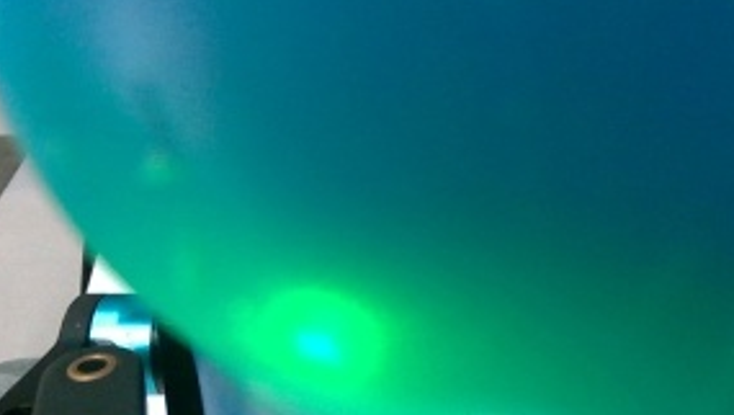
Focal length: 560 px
For this image, determine the depth of the spot at pixel x=78, y=380. I need it in cm.
About 7.0 cm.
Estimate the camera's range to the spot at pixel x=39, y=269. I need it in cm.
About 111.7 cm.
the depth at the spot at pixel x=14, y=194, in cm?
About 129.6 cm.
The spot at pixel x=14, y=194 from the spot at pixel x=39, y=269, distance, in cm?
About 30.0 cm.
From where this photo was taken, how far away is the spot at pixel x=148, y=336, in cm?
About 8.9 cm.
Between the spot at pixel x=148, y=336 and the spot at pixel x=63, y=408, what's the distance, in cm?
About 2.5 cm.
I need to know which of the spot at pixel x=137, y=333 and the spot at pixel x=91, y=395 is farther from the camera.
The spot at pixel x=137, y=333.
